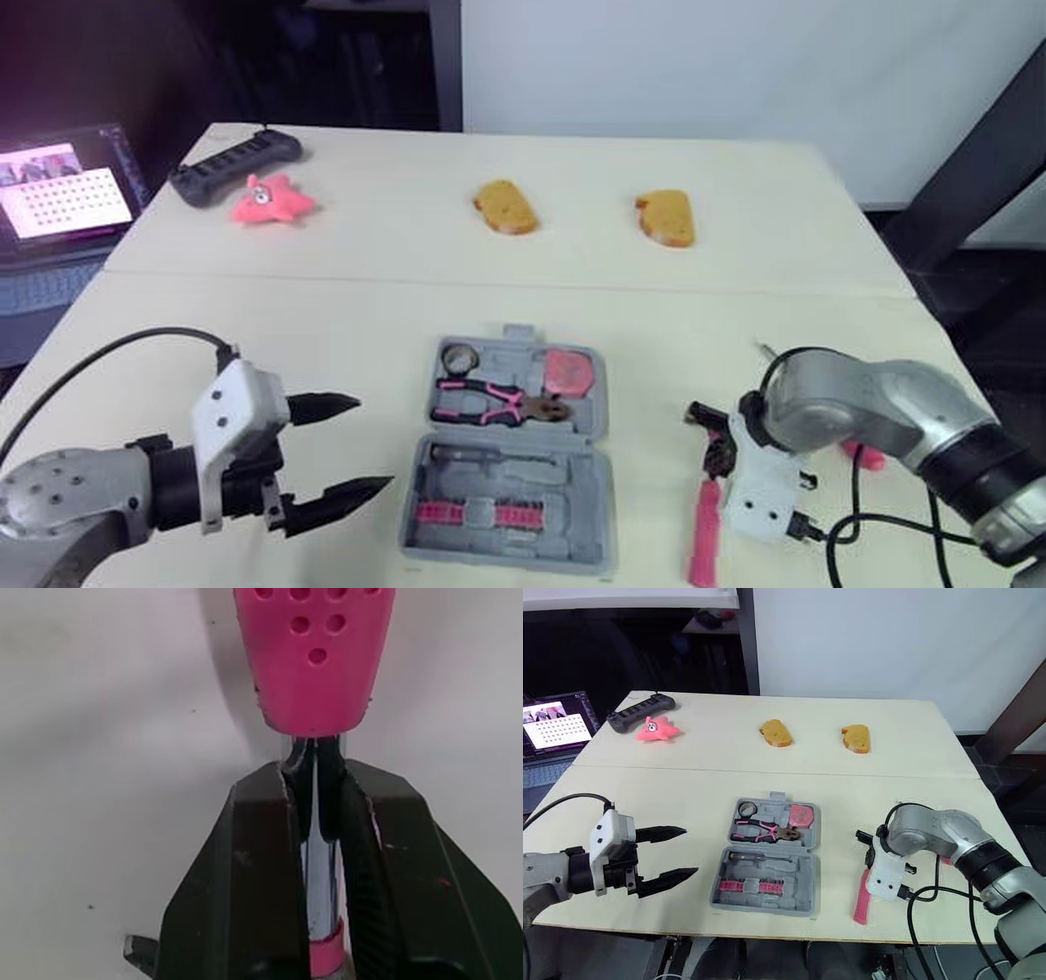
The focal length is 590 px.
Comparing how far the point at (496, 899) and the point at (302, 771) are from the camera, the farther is the point at (302, 771).
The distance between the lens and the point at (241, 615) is three inches.
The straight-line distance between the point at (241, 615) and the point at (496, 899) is two inches.
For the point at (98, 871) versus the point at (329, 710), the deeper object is the point at (98, 871).
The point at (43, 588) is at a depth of four inches.
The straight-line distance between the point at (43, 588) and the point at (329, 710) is two inches.
